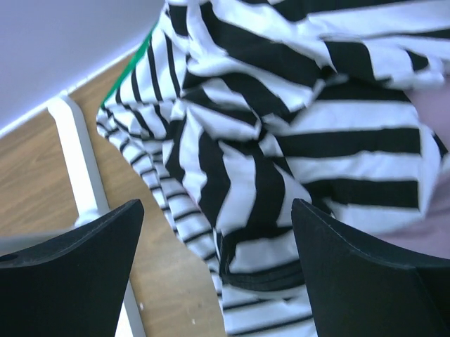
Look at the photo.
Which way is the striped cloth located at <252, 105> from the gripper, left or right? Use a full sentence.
To line up with the striped cloth located at <252, 105>, the gripper must shift right.
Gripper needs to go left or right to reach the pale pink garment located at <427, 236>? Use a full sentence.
With respect to the fingers, the pale pink garment located at <427, 236> is located on the right.
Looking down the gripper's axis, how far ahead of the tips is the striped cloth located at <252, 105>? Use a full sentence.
Looking down the gripper's axis, the fingertips are behind the striped cloth located at <252, 105> by 63 millimeters.
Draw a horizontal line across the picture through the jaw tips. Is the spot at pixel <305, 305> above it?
No.
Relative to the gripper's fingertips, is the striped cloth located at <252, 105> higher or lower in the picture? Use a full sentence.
The striped cloth located at <252, 105> is higher in the picture.
